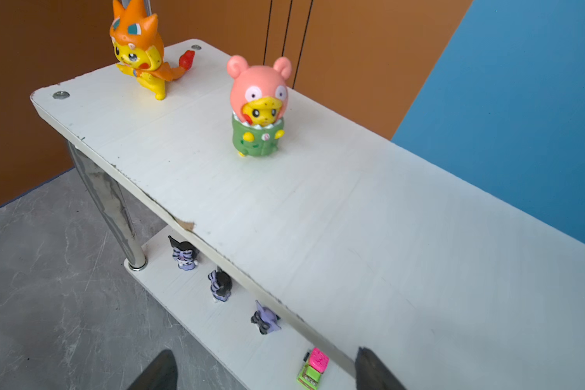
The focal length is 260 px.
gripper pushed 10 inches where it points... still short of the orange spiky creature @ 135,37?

no

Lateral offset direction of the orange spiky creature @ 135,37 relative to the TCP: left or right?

My answer: left.

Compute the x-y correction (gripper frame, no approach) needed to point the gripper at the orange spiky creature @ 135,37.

Go 3.7 inches to the left and 4.3 inches up.

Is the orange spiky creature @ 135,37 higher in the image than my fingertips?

Yes.

